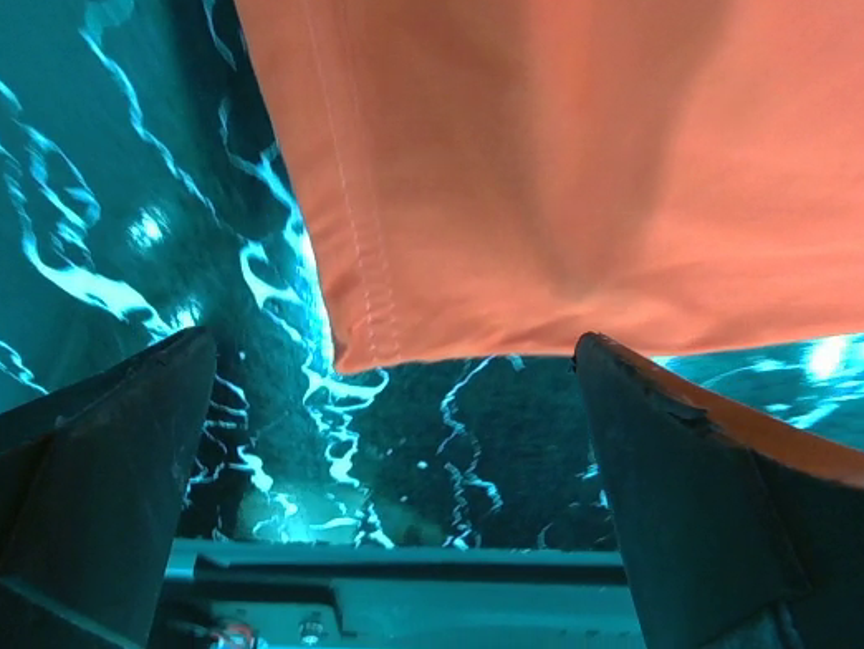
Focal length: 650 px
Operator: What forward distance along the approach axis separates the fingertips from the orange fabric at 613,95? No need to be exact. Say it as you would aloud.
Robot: twenty-four millimetres
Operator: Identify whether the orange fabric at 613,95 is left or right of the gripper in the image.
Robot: right
